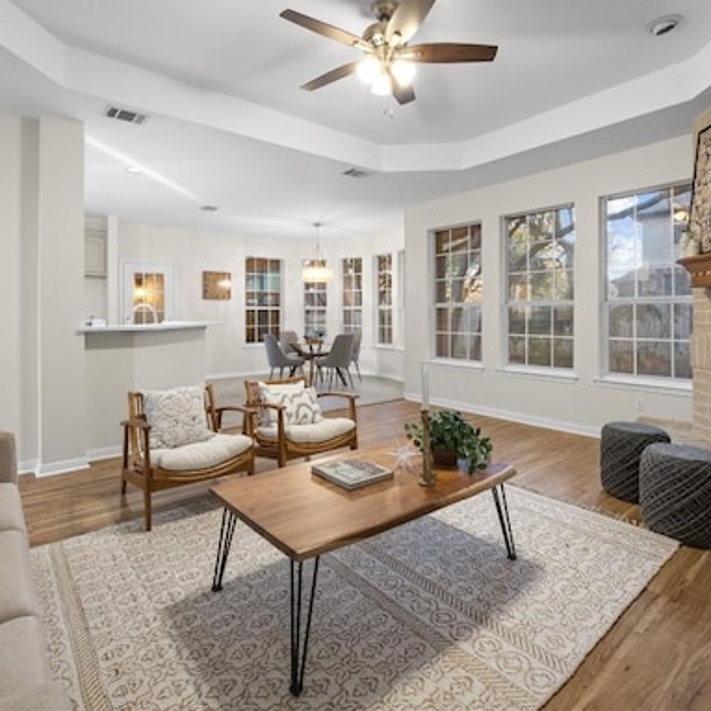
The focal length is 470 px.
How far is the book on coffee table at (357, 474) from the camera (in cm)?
223.4
